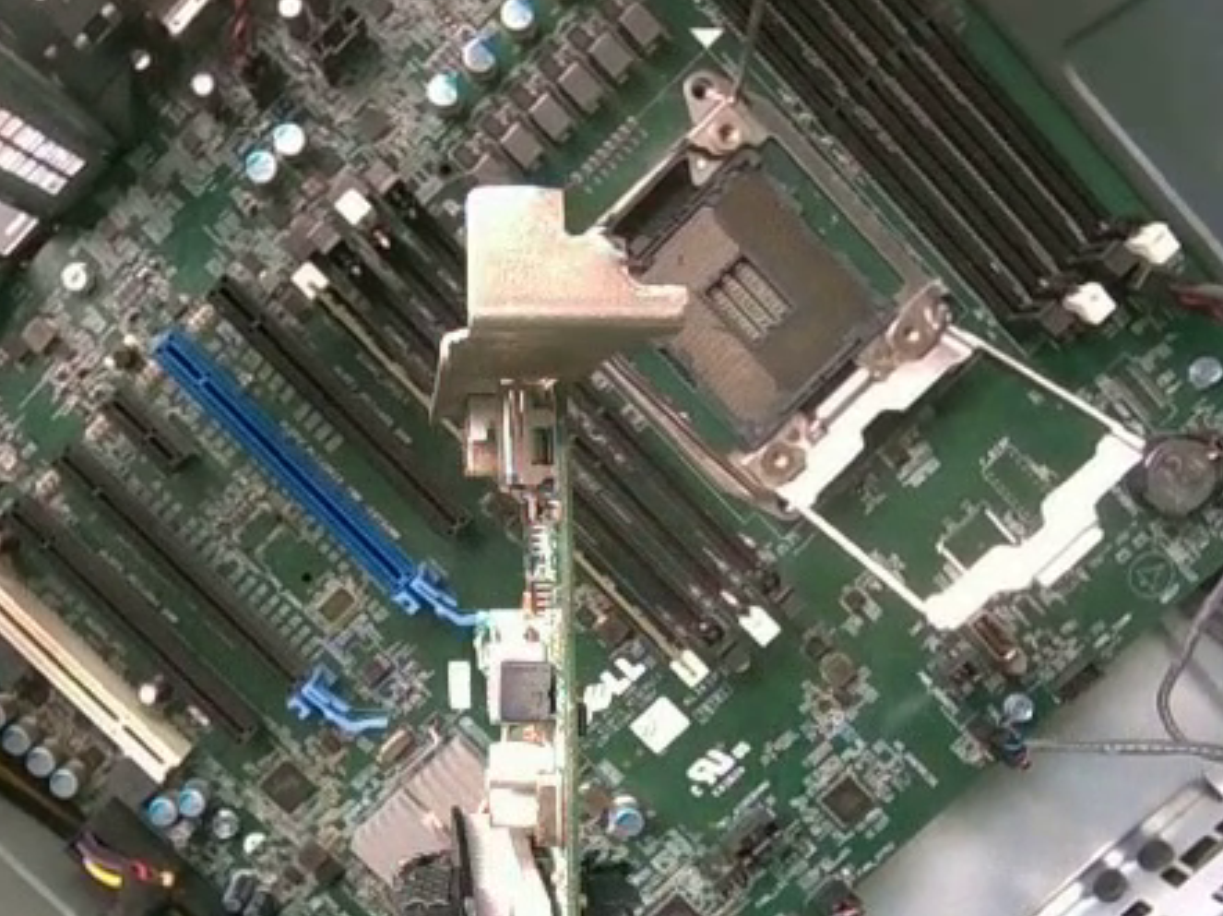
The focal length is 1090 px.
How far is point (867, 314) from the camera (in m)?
0.284
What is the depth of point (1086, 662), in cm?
30.0
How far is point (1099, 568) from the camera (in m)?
0.297
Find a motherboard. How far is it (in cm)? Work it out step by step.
Pixel: (184, 527)
Edge pixels: (176, 846), (967, 9)
Size in the image = √((967 − 176)² + (846 − 9)²) = 1152 px
Real size ≈ 30.4 cm
Distance = focal length × real size / size in the image = 1090 × 30.4 / 1152 = 28.8 cm
